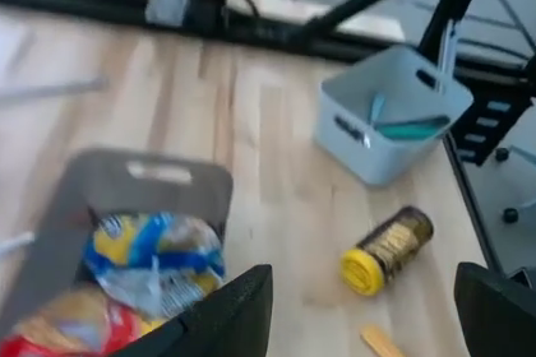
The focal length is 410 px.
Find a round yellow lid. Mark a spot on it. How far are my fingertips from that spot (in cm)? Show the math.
Where the fingertips would meet: at (367, 280), depth: about 11.0 cm
Round yellow lid: at (364, 276), depth: about 40.7 cm
Forward = object depth - fingertip depth = 40.7 - 11.0 = 29.7 cm
Right of the fingertips: about 2.5 cm
Down from the fingertips: about 4.8 cm
Distance = sqrt(forward^2 + right^2 + down^2) = sqrt(29.7^2 + 2.5^2 + 4.8^2) = 30.2 cm
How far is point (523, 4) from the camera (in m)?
3.390
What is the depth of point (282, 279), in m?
0.421
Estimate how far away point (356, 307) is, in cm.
42.2
